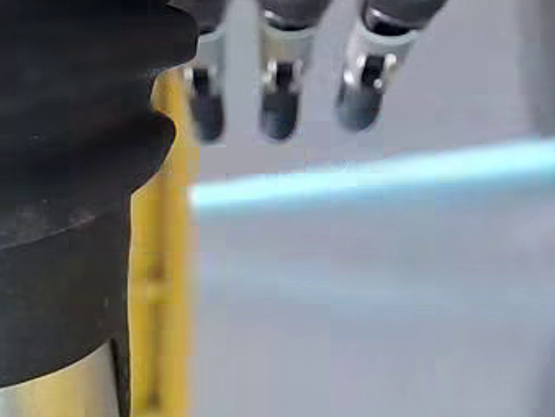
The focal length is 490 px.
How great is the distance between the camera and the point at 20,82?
0.042 m

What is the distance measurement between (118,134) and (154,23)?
0.013 meters

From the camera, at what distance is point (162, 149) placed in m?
0.062

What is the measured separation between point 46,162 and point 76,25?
1.5 cm

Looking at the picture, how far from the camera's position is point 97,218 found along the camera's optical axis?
0.195 ft

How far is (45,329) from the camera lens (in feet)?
0.207

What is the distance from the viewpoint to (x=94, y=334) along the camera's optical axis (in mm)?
69

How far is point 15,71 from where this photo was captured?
0.042 metres

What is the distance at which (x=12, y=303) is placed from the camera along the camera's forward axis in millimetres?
59

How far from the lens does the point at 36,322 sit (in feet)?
0.204

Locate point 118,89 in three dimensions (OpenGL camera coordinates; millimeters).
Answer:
(-17, 13, -53)

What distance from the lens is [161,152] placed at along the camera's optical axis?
0.062 metres

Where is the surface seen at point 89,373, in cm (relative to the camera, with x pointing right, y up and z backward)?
(-2.8, -2.4, -7.1)

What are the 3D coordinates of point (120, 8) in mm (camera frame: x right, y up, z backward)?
(-16, 20, -48)
